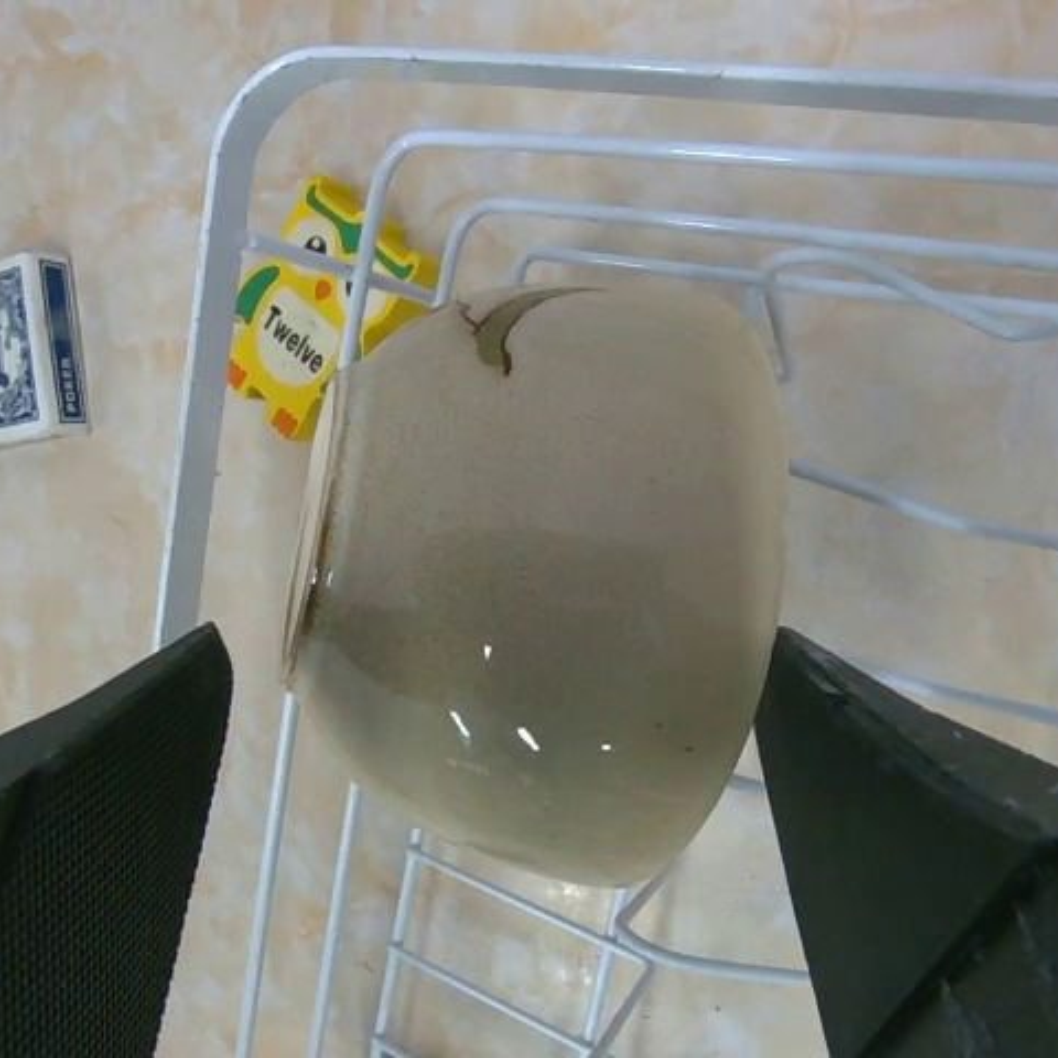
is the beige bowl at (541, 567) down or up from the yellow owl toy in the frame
down

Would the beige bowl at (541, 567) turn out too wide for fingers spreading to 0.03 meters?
yep

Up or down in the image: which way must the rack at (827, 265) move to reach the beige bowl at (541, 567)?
down

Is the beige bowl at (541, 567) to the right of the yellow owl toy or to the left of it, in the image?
right

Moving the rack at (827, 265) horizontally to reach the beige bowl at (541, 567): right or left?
left

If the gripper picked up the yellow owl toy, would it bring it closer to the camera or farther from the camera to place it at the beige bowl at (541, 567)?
closer

